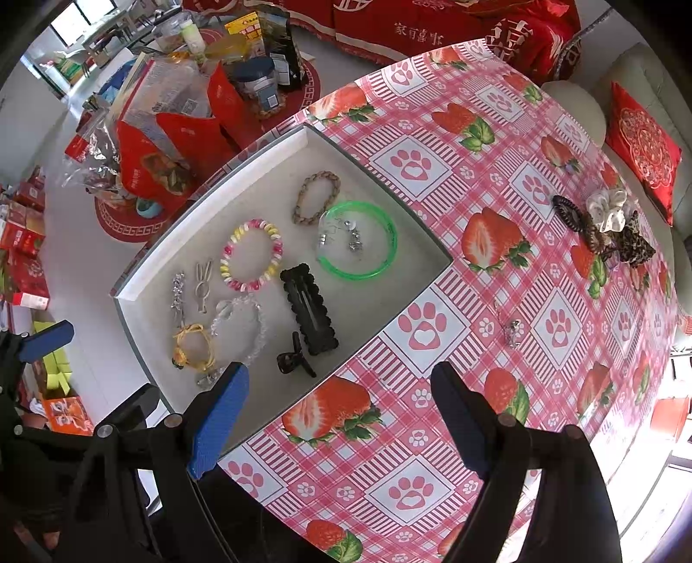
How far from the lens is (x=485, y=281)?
244 mm

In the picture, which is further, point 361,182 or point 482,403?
point 361,182

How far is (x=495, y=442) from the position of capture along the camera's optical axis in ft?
0.209

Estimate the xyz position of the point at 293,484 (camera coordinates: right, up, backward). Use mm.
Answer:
(-47, -194, -221)

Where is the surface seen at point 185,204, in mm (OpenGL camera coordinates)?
(-170, 100, -247)

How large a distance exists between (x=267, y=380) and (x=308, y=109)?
0.983 feet

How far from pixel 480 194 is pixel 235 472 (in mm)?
411

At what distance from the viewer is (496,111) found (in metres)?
0.283

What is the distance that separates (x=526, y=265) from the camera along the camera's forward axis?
9.62 inches

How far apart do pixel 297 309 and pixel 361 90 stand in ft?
0.952

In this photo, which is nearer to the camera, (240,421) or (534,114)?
(240,421)

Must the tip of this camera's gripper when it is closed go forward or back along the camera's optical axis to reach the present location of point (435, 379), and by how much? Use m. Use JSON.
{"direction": "back", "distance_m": 0.024}

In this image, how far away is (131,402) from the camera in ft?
0.336

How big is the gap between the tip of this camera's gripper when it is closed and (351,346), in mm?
107

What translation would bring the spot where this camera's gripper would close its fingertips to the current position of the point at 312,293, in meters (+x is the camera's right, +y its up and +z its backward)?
(-0.025, 0.038, -0.110)

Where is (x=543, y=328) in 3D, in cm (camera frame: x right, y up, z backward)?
(22.7, -3.7, -23.2)

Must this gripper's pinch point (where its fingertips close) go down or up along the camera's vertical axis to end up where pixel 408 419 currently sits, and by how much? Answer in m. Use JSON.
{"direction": "down", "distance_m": 0.081}

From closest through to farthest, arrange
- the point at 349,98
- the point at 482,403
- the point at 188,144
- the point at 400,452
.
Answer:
the point at 482,403 < the point at 400,452 < the point at 349,98 < the point at 188,144

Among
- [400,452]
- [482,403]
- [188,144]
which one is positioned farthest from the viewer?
[188,144]

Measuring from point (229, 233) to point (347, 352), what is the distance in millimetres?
171

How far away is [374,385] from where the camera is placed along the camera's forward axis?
0.235m

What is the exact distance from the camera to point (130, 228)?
1.644ft

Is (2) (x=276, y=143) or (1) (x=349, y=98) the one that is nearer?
(2) (x=276, y=143)

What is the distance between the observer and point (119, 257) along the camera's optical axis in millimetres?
913

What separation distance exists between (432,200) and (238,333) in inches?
9.46

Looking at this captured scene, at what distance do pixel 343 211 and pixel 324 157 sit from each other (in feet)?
0.239

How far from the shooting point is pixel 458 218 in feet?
0.842
